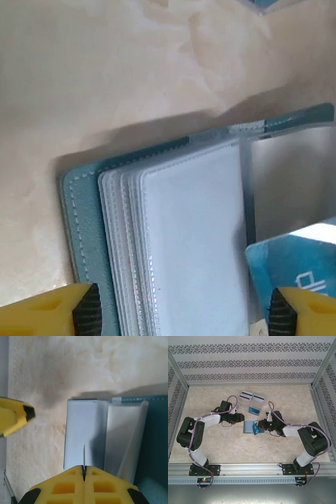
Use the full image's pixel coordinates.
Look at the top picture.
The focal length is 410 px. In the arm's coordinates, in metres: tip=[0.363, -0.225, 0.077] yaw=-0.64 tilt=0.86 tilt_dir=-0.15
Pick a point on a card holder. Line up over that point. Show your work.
Card holder: at (169, 267)
Spot straight below the gripper: (57, 248)
Error right in the picture ≈ 0.036 m
Error up in the picture ≈ -0.012 m
Picture right, in the arm's axes = (cos(yaw), sin(yaw)) = (cos(-0.64), sin(-0.64)) = (0.802, -0.597)
Picture up, in the arm's axes = (-sin(yaw), cos(yaw)) = (0.597, 0.802)
Move = error right × picture right + error up × picture up = 0.036 × (0.802, -0.597) + (-0.012) × (0.597, 0.802) = (0.022, -0.031) m
Target = tip + move = (0.363, -0.225) + (0.022, -0.031) = (0.385, -0.256) m
Length of the move = √(0.022² + (-0.031)²) = 0.038 m
Lined up before moving (within 0.02 m)? 0.038 ≥ 0.02, so no
